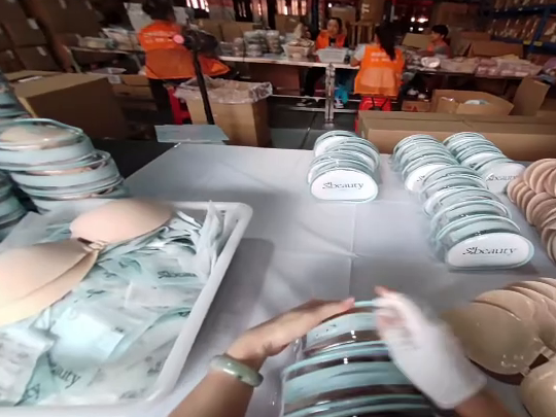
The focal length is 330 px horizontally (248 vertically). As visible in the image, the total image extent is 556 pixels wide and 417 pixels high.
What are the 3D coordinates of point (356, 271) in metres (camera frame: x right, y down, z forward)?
(0.144, 0.154, 0.595)

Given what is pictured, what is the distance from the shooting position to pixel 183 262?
1.667 ft

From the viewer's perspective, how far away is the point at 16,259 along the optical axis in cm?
47.8

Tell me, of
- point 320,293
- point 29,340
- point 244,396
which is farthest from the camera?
point 320,293

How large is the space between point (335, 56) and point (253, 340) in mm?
3747

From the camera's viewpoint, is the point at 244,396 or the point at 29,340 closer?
the point at 244,396

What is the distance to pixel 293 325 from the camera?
1.244ft

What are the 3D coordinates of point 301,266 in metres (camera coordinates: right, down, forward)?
(0.046, 0.143, 0.623)

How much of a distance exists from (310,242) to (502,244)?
14.64 inches

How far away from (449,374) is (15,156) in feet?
2.443

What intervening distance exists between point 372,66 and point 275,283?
3102 millimetres

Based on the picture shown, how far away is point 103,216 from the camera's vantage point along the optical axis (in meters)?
0.578

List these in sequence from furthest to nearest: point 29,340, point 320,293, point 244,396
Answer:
point 320,293 > point 29,340 > point 244,396

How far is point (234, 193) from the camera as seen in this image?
0.902 meters

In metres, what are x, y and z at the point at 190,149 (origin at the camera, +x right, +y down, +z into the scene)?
(-0.283, -0.271, 1.241)

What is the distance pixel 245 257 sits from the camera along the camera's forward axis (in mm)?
661

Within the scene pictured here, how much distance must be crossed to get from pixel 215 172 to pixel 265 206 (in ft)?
0.954

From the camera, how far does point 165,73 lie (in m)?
2.386

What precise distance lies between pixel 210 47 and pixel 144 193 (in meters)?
1.791

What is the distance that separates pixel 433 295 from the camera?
493mm

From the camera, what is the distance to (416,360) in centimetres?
29.2
